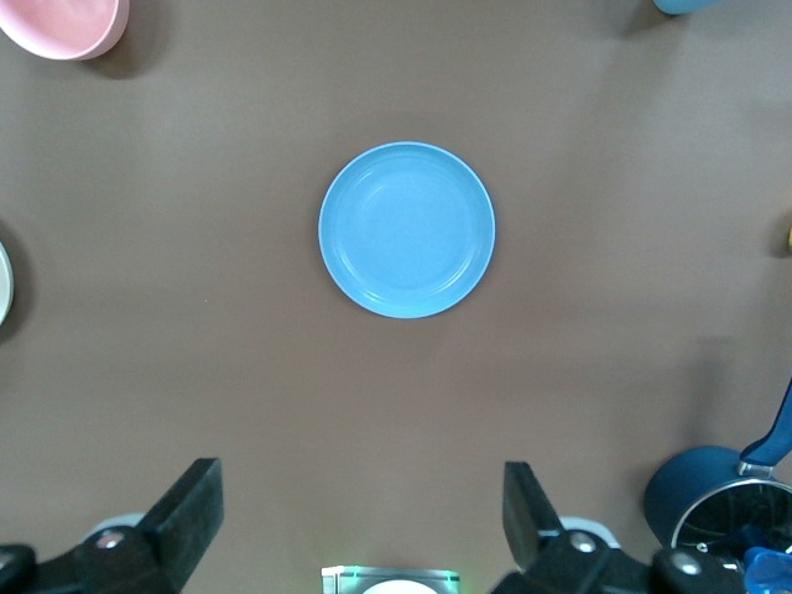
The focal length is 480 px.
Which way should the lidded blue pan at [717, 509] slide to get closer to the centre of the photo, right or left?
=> left
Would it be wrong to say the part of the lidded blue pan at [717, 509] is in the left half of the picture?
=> yes
